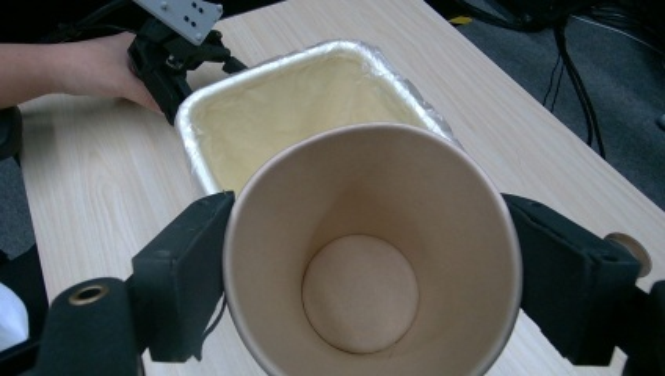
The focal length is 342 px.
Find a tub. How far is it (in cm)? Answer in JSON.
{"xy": [304, 94], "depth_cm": 29.9}
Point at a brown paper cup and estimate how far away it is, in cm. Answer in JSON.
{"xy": [369, 259], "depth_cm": 14.7}
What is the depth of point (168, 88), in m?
0.34
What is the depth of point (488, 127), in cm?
43.0
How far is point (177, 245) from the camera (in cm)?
6.6
